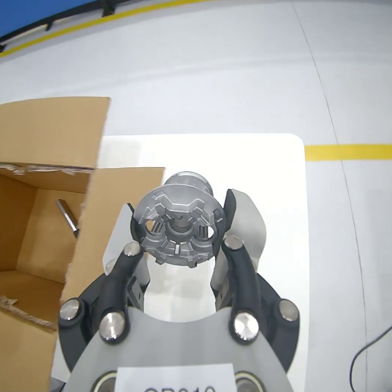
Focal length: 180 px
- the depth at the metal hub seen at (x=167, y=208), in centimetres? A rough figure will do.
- 11cm
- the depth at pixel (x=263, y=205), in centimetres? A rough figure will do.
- 39cm
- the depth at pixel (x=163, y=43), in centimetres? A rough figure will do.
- 141cm
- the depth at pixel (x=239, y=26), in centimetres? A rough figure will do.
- 138cm
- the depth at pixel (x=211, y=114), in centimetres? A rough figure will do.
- 117cm
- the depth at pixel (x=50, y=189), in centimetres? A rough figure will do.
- 45cm
